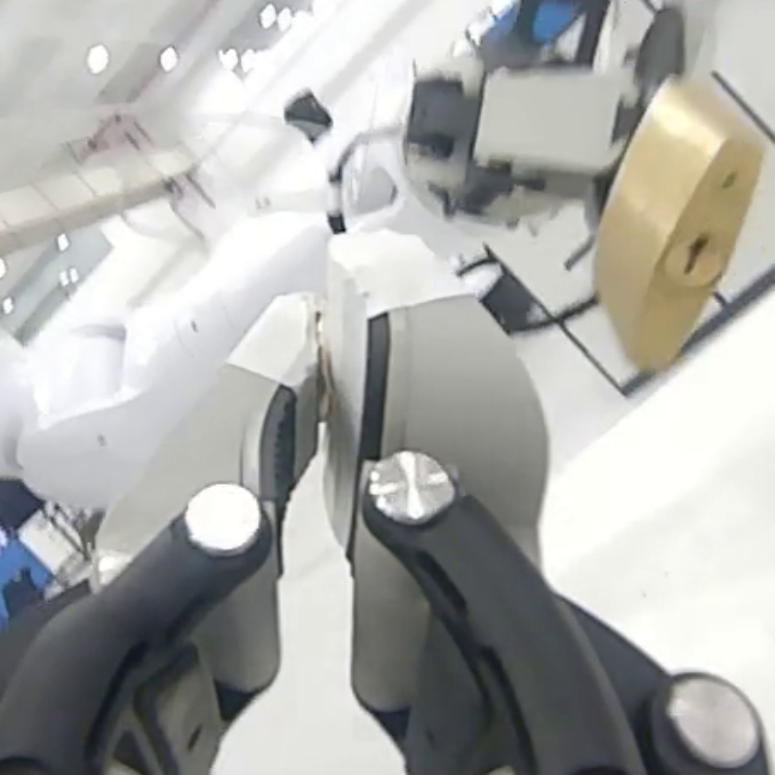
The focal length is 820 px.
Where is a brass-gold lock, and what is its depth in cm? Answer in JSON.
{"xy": [678, 233], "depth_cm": 14.2}
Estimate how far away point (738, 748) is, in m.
0.065
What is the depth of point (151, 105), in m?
6.493
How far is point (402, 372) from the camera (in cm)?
10.3
